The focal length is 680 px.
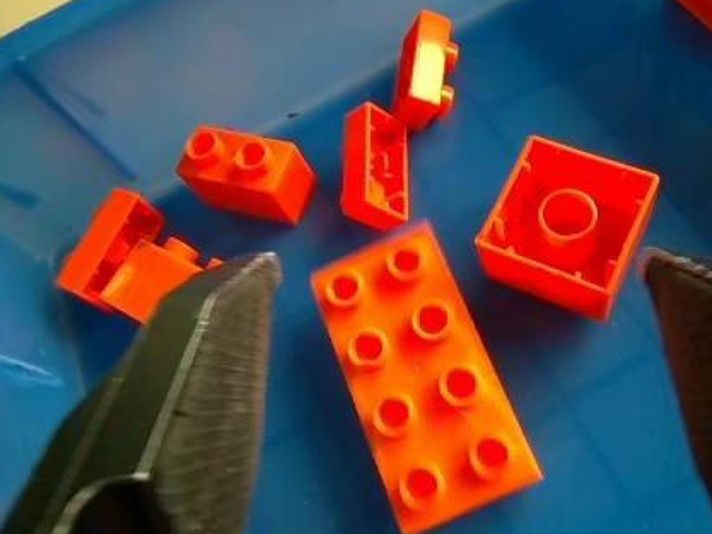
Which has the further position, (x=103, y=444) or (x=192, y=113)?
(x=192, y=113)

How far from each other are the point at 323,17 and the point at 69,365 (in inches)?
4.55

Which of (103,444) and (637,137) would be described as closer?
(103,444)

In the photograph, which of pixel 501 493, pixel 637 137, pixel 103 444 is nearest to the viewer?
pixel 103 444

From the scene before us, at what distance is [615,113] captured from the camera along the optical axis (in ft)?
0.59

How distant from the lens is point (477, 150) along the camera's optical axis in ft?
0.61

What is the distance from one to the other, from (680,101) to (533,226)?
0.203 feet

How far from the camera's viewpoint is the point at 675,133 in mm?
171

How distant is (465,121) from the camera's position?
189 millimetres

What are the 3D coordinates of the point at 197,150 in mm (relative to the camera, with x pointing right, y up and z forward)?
(-43, 32, 185)

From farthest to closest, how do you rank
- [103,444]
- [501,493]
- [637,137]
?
[637,137]
[501,493]
[103,444]

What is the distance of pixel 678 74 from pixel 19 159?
7.02 inches

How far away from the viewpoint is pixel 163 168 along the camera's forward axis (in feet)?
0.65

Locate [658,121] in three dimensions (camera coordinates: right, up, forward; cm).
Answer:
(8.1, 3.9, 17.4)

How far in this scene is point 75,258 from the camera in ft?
0.61

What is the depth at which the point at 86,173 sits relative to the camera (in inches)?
7.49

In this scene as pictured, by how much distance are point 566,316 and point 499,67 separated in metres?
0.08

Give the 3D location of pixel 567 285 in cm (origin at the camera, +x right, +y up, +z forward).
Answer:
(4.6, -0.4, 14.3)

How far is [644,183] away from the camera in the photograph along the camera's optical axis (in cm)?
14.4

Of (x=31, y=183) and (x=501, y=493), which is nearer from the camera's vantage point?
(x=501, y=493)

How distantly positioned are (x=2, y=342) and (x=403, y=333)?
0.10m

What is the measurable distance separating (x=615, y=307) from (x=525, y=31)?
90mm

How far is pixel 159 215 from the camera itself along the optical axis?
19.7cm
